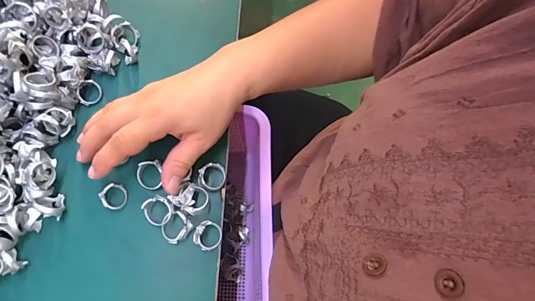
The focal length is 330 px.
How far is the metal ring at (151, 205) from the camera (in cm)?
28.3
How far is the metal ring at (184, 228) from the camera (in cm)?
28.1
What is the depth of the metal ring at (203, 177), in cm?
29.5
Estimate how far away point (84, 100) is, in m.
0.314
